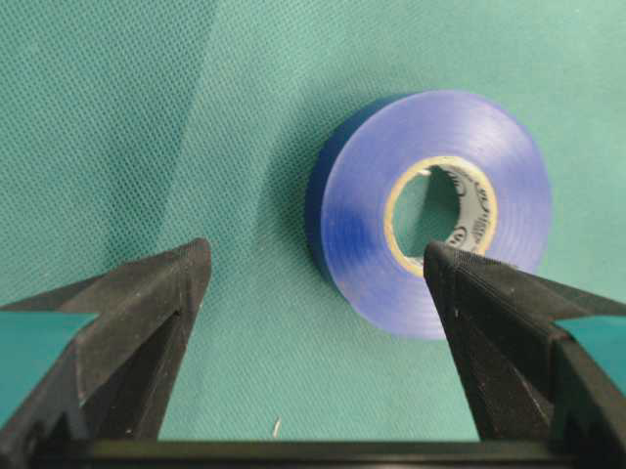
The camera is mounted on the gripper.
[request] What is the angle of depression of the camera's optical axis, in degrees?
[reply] Roughly 71 degrees.
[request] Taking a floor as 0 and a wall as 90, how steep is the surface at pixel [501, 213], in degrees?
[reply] Roughly 6 degrees.
